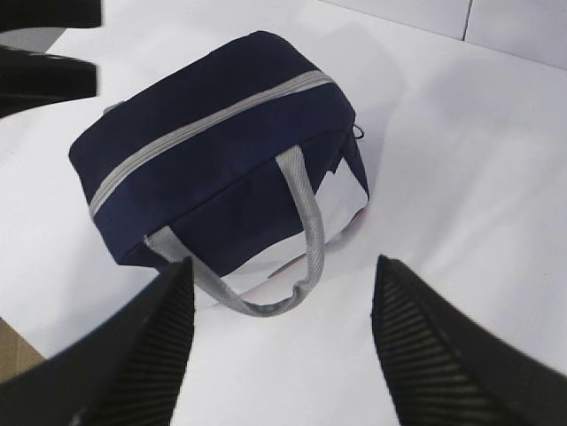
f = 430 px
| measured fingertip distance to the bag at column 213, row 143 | 218 mm. |
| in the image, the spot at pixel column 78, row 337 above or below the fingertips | Below. |
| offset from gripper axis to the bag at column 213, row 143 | Left by 46 mm / down by 24 mm. |
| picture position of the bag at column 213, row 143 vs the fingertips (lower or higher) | Higher. |
